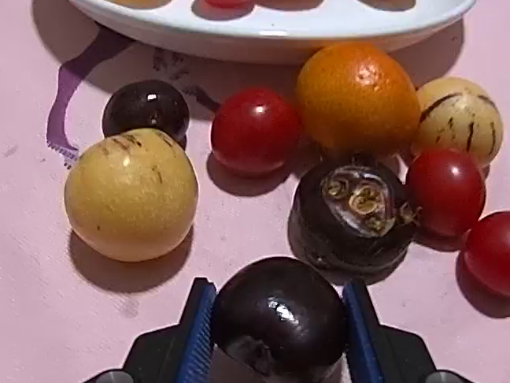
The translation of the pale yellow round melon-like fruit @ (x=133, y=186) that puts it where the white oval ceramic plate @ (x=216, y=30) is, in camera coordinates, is 0.017 m right, 0.055 m up and 0.042 m forward.
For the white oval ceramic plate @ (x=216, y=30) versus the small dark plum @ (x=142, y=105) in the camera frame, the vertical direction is up.
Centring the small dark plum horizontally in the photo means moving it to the right.
